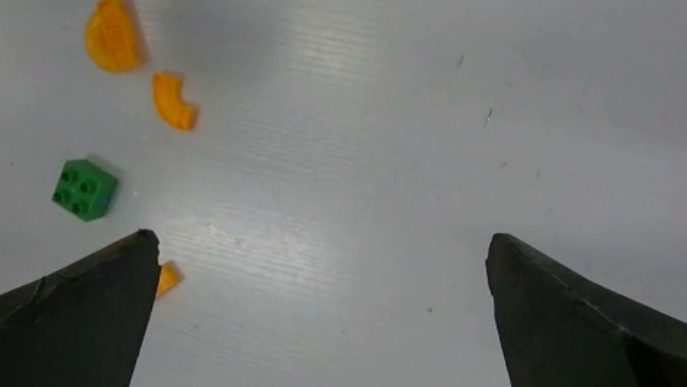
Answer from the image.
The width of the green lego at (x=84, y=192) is 1.4 inches.
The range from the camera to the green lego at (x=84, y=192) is 15.2 inches.
